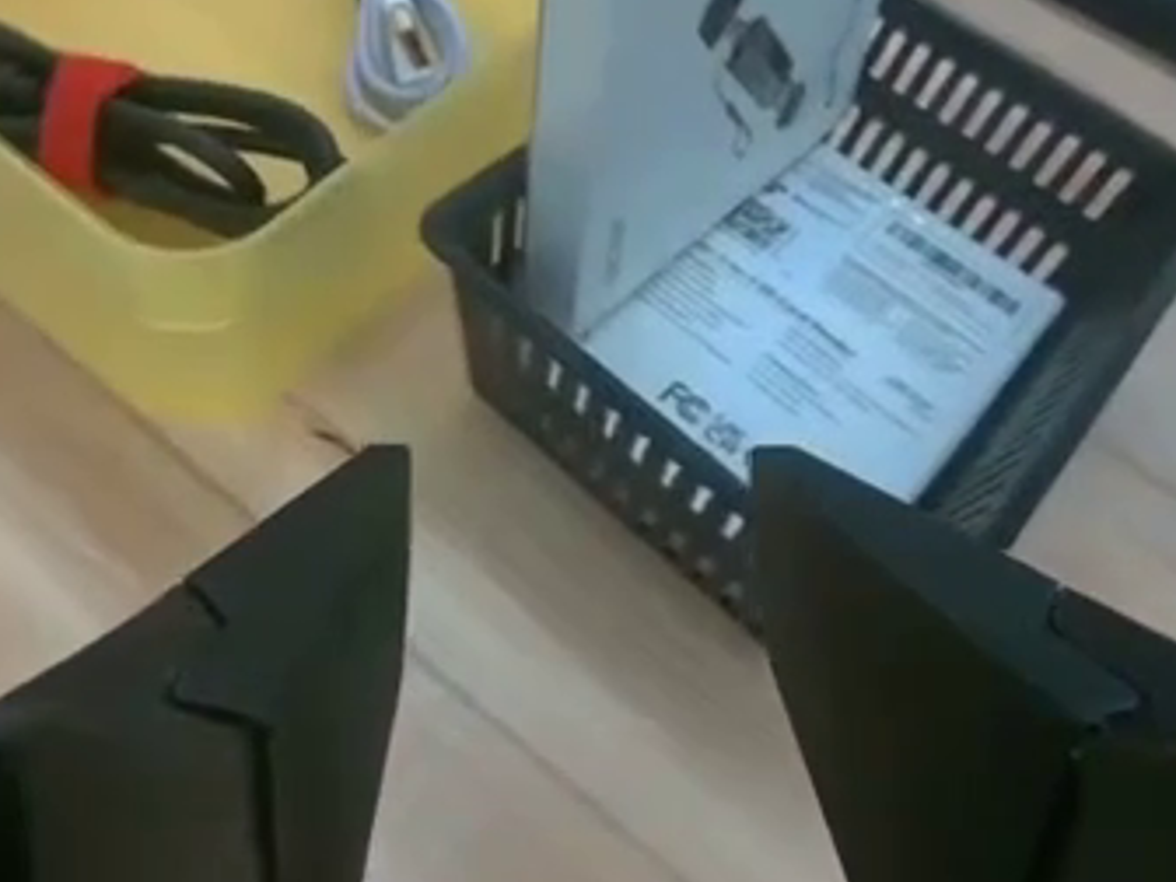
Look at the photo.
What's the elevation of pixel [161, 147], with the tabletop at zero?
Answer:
About 0.9 inches.
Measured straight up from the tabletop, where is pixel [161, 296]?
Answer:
About 2.2 inches.
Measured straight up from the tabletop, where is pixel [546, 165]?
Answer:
About 2.4 inches.
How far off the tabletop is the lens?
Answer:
About 8.3 inches.
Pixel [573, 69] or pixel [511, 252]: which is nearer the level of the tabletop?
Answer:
Pixel [511, 252].
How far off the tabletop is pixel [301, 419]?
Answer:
About 0.0 inches.
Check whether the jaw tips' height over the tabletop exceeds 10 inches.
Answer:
Nope.
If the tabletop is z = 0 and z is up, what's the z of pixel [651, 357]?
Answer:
About 0.7 inches.
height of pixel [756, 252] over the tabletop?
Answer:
About 0.8 inches.
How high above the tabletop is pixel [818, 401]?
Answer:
About 0.8 inches.
